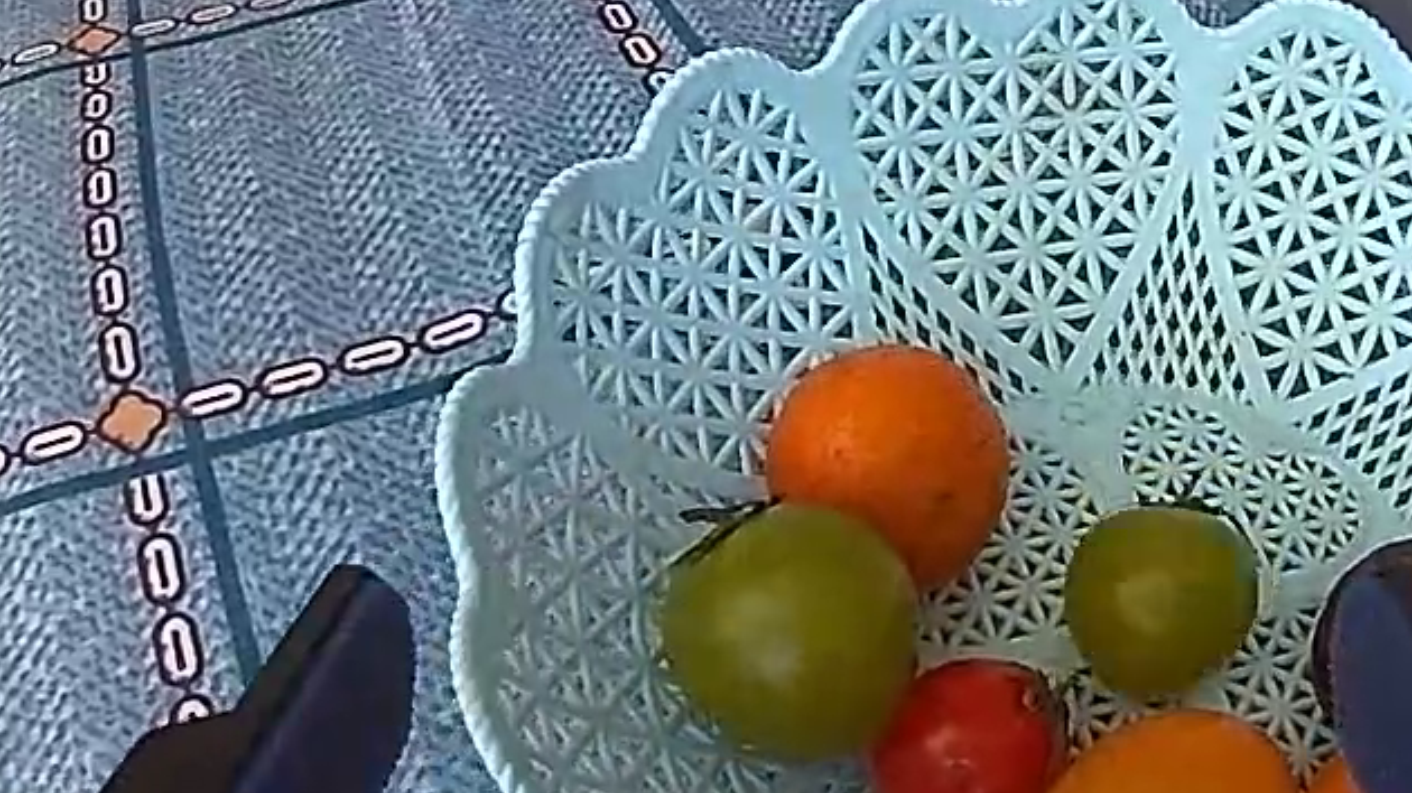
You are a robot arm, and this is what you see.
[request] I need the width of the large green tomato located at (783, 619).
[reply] Roughly 34mm.
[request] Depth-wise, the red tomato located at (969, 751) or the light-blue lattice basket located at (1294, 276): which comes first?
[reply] The red tomato.
